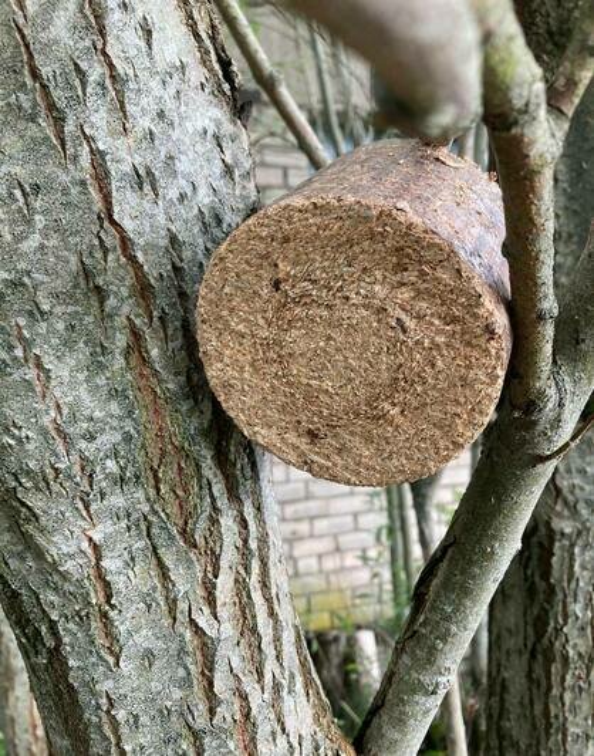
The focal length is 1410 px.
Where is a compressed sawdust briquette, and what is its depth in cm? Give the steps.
Pixel: (363, 317)
Edge pixels: (289, 462), (445, 152)
Span in the image = sqrt((445 - 289)^2 + (462 - 152)^2) = 347 px
Actual span: about 9.3 cm
Depth = focal length * actual span / span in the image = 1410 * 9.3 / 347 = 37.8 cm
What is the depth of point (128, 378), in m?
0.382
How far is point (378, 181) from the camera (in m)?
0.377
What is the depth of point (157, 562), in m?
0.388
